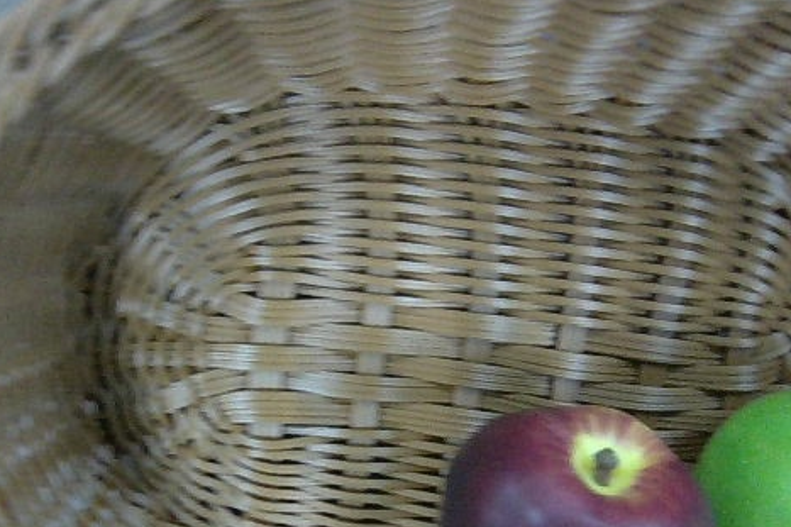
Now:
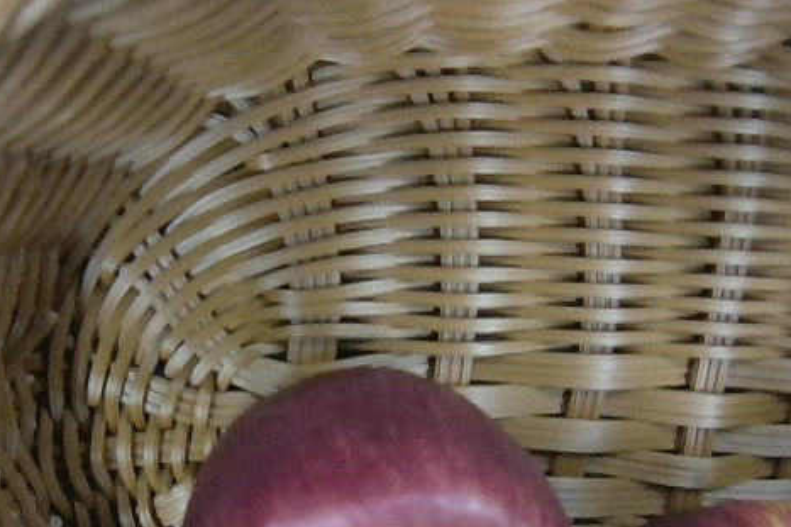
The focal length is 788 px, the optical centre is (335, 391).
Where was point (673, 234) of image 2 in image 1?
[539, 230]
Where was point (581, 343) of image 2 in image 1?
[472, 304]
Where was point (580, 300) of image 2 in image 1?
[470, 272]
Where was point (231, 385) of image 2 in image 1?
[218, 311]
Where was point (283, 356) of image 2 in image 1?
[257, 293]
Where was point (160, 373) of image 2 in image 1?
[169, 298]
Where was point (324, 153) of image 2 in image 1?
[289, 153]
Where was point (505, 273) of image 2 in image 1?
[416, 248]
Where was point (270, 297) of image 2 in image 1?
[248, 250]
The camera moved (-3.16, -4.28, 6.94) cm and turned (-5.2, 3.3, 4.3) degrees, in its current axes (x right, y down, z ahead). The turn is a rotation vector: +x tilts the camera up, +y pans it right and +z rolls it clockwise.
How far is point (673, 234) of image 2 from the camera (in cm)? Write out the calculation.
In image 1: (539, 230)
Lens distortion: small
Without the rotation = (539, 230) rotated by (5.2, -3.3, -4.3) degrees = (480, 143)
Disparity in x = 480 − 673 = -193 px
Pixels from centre = 480 − 335 = 145 px
Depth = (focal length × move right − pixels from centre × move ahead) / disparity = (788 × (-3.16) − 145 × 6.94) / (-193) = (-2490.08 − 1006.3) / (-193) = -3496.38 / (-193) = 18.1 cm
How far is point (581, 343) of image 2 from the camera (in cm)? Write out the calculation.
In image 1: (472, 304)
Lens distortion: small
Without the rotation = (472, 304) rotated by (5.2, -3.3, -4.3) degrees = (418, 223)
Disparity in x = 418 − 581 = -163 px
Pixels from centre = 418 − 335 = 83 px
Depth = (focal length × move right − pixels from centre × move ahead) / disparity = (788 × (-3.16) − 83 × 6.94) / (-163) = (-2490.08 − 576.02) / (-163) = -3066.1 / (-163) = 18.8 cm
